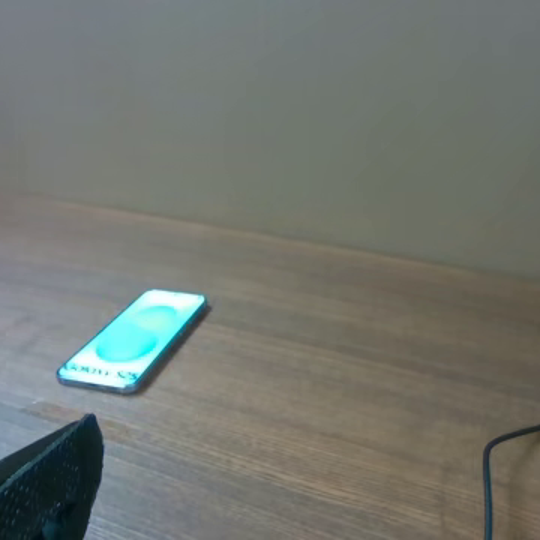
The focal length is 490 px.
By how much, and which way, is the phone at <123, 354> off to the side of the gripper (centimeters)? Answer in JSON. Use signs: + is right. Answer: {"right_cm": -18}
What forward advance puts the fingertips level with the phone at <123, 354> (centimeters)? Answer in JSON. Answer: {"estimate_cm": 26}
